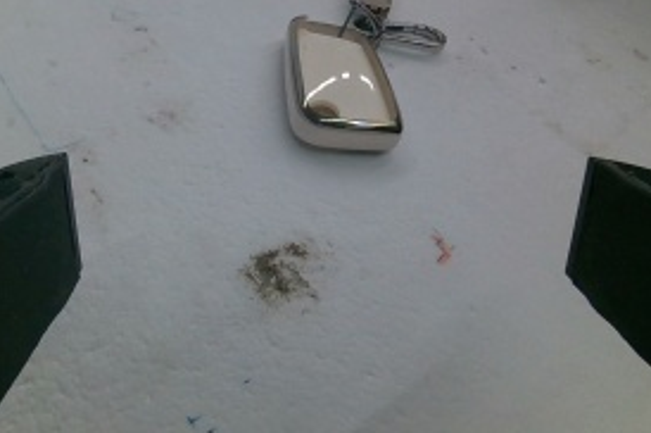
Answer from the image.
the glossy key fob near (338, 93) range from camera = 0.193 meters
the glossy key fob near (338, 93) breadth = 0.041 meters
